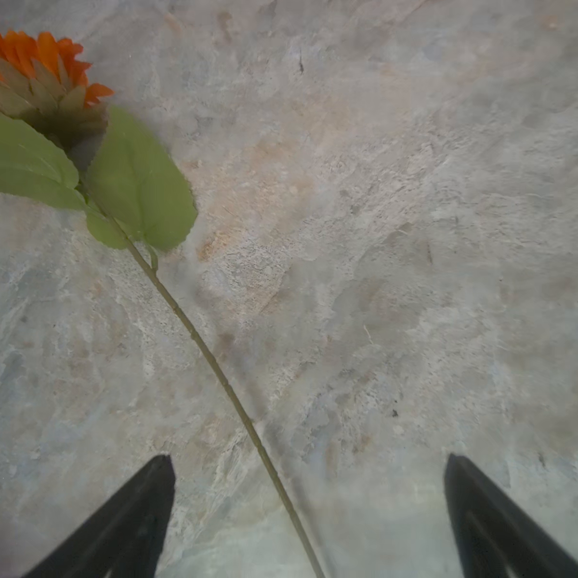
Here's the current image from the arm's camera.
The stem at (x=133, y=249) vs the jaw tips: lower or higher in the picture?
Higher
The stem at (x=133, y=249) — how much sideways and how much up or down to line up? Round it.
Left 0.12 metres / up 0.01 metres
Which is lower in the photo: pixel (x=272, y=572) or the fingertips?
Pixel (x=272, y=572)
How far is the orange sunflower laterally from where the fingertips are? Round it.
Left 0.18 metres
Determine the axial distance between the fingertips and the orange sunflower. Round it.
About 0.16 metres
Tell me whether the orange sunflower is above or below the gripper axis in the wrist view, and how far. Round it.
Up 0.11 metres
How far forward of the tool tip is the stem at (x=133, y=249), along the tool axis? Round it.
About 0.14 metres
